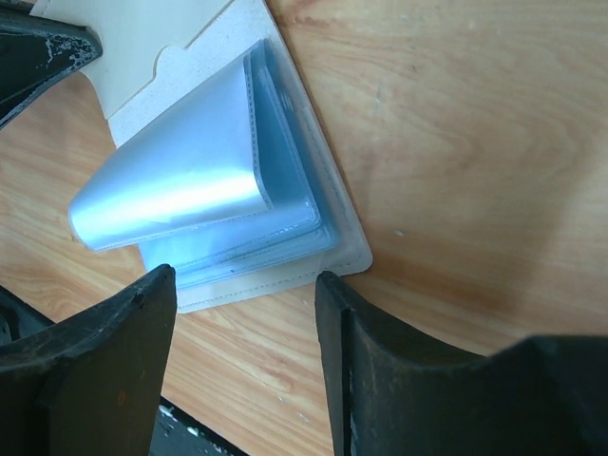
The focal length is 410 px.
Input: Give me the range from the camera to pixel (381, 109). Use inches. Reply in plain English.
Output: Pixel (381, 109) sits 5.0 in from the camera.
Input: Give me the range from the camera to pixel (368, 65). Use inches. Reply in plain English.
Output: Pixel (368, 65) sits 4.9 in from the camera.
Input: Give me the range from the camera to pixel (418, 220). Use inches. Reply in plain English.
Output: Pixel (418, 220) sits 5.1 in from the camera.
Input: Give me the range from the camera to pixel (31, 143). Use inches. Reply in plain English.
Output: Pixel (31, 143) sits 9.3 in from the camera.
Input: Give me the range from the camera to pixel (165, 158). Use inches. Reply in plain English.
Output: Pixel (165, 158) sits 5.2 in from the camera.
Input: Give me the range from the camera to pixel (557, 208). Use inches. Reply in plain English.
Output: Pixel (557, 208) sits 4.4 in from the camera.
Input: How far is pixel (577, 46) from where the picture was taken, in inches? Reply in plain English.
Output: Judging by eye, pixel (577, 46) is 3.9 in from the camera.
